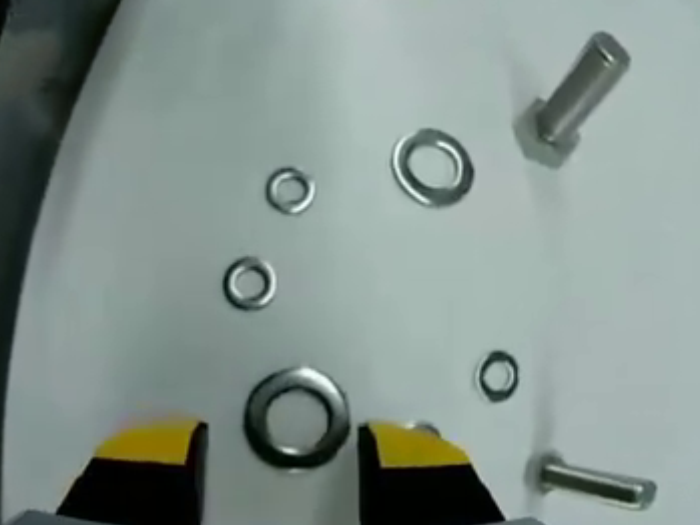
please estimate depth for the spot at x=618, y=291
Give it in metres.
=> 0.17
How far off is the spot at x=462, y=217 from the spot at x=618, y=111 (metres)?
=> 0.14
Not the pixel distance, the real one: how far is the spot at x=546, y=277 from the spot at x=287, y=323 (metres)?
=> 0.11
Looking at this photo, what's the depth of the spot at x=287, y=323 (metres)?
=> 0.15
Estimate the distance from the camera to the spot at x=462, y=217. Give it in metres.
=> 0.17
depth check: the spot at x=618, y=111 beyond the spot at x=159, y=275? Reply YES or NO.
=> YES
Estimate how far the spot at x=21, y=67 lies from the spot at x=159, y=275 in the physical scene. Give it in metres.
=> 0.14
